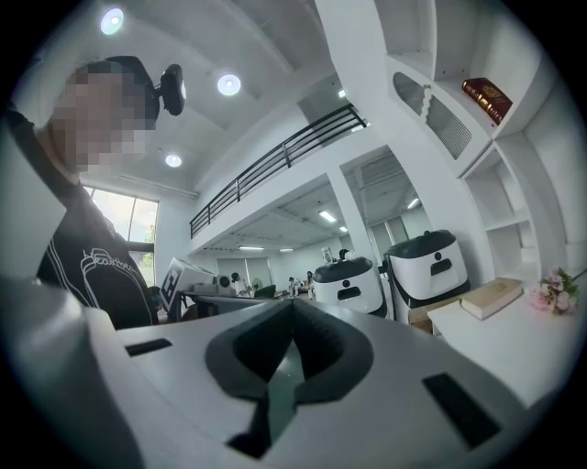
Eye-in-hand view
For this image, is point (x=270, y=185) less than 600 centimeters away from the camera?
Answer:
Yes
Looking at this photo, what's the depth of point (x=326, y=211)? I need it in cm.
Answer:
Roughly 325 centimeters.
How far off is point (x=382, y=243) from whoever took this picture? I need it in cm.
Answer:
It's roughly 548 centimeters from the lens.
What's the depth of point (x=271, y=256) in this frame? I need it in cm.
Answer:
About 686 centimeters.
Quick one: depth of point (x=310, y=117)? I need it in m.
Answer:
Approximately 2.97 meters.
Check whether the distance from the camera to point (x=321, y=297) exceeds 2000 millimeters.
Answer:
No
